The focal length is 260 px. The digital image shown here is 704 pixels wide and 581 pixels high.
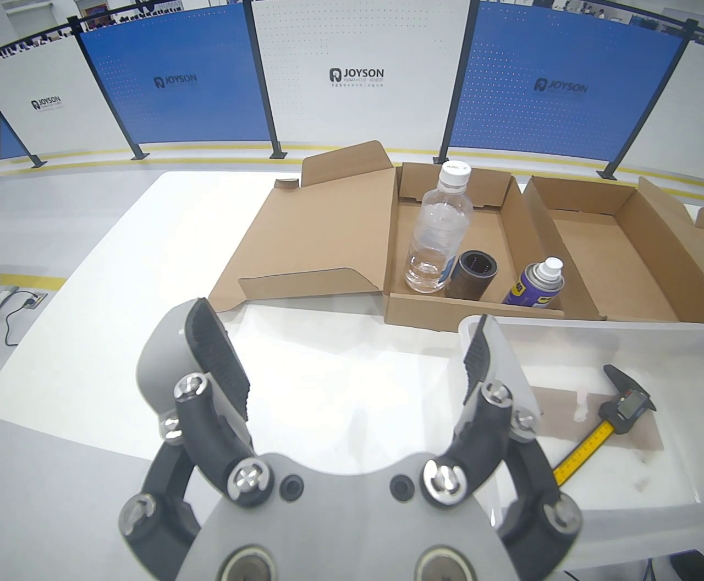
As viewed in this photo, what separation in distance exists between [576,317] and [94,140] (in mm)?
4071

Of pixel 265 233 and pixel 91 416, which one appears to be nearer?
pixel 91 416

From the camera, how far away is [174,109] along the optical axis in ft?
7.310

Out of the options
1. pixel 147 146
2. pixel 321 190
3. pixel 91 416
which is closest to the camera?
pixel 91 416

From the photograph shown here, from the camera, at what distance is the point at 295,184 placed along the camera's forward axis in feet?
1.842

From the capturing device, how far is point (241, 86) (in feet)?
6.662

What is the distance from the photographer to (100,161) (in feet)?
8.468

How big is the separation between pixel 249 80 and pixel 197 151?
0.910 metres

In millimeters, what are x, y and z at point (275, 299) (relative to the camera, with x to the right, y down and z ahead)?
(-109, -3, 404)

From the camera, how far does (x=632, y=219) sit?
457mm

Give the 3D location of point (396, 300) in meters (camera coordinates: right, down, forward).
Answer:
(0.062, -0.001, 0.325)

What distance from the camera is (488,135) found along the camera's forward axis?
209.3cm

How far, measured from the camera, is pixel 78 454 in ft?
0.922

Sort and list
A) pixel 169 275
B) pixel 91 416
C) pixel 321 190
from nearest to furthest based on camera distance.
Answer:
1. pixel 91 416
2. pixel 169 275
3. pixel 321 190

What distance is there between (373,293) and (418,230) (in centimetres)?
11.9

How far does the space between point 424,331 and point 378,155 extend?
34.8 centimetres

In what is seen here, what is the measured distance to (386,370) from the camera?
0.333 meters

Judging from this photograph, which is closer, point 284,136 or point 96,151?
point 284,136

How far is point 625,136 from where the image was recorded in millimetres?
1863

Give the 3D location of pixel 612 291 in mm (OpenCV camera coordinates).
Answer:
(424, -16, 393)

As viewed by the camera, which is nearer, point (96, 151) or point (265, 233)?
point (265, 233)

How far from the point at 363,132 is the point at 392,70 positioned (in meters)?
0.486

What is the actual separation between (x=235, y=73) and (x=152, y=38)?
674mm
